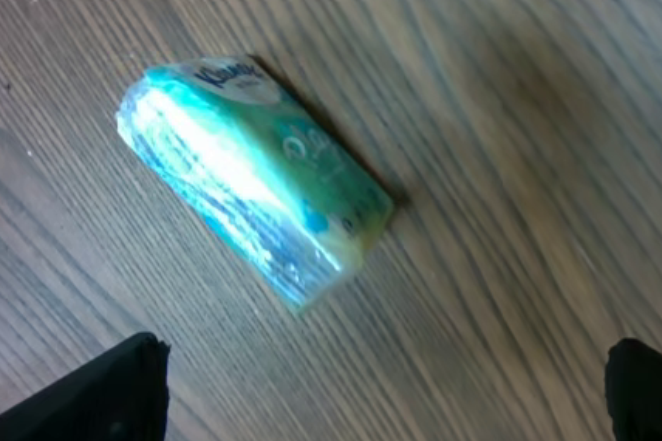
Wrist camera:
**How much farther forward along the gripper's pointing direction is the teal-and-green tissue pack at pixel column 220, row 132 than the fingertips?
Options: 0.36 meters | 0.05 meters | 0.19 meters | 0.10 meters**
0.05 meters

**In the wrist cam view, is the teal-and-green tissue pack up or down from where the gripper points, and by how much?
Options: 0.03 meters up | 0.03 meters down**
0.03 meters up

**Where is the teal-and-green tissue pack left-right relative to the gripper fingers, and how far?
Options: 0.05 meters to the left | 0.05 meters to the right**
0.05 meters to the left

